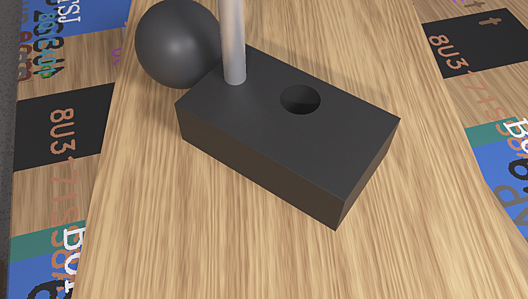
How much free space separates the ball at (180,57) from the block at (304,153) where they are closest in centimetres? 0.6
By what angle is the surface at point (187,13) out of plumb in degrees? 69
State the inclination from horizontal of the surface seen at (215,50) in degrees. 76
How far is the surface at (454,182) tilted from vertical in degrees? 90
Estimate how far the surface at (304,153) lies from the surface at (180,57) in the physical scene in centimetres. 11.1
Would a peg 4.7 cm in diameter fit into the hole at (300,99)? no
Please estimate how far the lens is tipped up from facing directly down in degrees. 36
